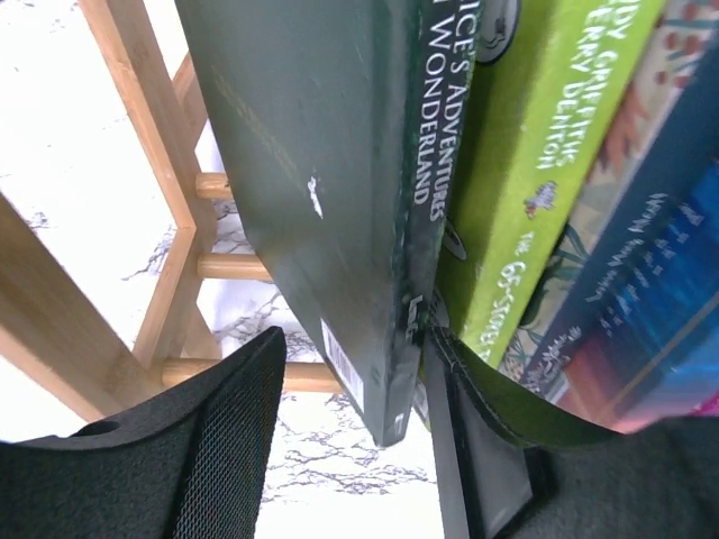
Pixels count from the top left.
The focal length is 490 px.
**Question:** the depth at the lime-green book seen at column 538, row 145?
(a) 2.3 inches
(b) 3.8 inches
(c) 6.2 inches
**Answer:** (b)

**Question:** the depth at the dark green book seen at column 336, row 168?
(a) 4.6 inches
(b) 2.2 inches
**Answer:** (a)

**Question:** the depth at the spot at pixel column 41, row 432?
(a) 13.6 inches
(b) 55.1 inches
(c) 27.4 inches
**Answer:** (a)

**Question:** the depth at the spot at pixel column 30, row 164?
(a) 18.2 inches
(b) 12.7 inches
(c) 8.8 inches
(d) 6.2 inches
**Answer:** (b)

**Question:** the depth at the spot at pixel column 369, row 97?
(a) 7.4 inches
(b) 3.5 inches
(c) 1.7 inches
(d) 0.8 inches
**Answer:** (b)

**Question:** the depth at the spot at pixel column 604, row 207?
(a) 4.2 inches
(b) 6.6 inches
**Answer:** (a)

